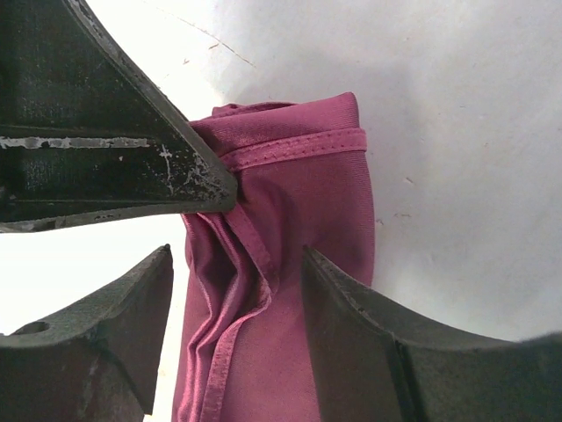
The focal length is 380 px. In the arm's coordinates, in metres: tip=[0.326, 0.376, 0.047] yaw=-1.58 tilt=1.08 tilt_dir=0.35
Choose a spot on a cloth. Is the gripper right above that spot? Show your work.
Cloth: pixel (289, 147)
Spot straight below the gripper: (235, 254)
Offset right in the picture ≈ 0.028 m
Offset up in the picture ≈ 0.037 m
Picture right, in the arm's axes = (cos(yaw), sin(yaw)) = (cos(-1.58), sin(-1.58)) = (-0.009, -1.000)
Picture up, in the arm's axes = (-sin(yaw), cos(yaw)) = (1.000, -0.009)
Move = offset right × picture right + offset up × picture up = 0.028 × (-0.009, -1.000) + 0.037 × (1.000, -0.009) = (0.037, -0.028) m
Target = tip + move = (0.326, 0.376) + (0.037, -0.028) = (0.363, 0.348) m
Distance to move = √(0.037² + (-0.028)²) = 0.046 m
Lined up (within 0.02 m)? 0.046 ≥ 0.02, so no
